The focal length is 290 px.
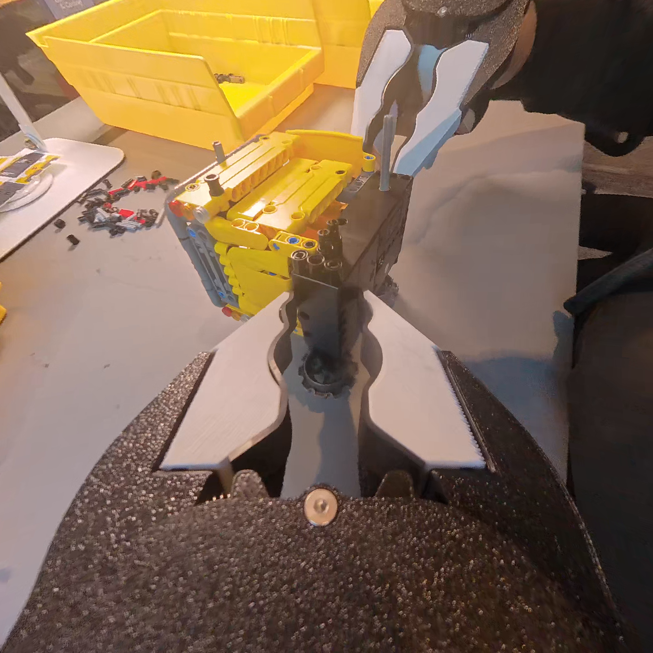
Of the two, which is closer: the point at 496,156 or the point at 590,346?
the point at 590,346

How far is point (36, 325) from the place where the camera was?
25.5 cm

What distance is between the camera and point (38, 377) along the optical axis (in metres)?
0.23

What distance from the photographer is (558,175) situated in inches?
11.79

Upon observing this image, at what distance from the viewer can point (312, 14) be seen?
369 mm

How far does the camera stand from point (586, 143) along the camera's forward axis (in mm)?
1416

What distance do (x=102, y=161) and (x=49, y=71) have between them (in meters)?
2.59

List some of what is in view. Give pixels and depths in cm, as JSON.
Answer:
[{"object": "rounded white board", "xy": [69, 171], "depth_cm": 37.3}]

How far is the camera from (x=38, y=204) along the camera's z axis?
340 millimetres

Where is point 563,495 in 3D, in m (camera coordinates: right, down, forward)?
(0.047, 0.034, 0.058)

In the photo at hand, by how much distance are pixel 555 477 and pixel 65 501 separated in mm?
255

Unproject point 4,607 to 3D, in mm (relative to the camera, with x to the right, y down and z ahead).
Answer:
(-172, 151, 160)

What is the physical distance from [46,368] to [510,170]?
1.555 feet

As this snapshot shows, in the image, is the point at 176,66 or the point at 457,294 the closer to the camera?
the point at 457,294

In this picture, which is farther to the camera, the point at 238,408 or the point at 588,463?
the point at 588,463

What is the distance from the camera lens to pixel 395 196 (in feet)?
0.53

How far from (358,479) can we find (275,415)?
5.04 inches

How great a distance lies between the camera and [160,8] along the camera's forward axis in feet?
1.48
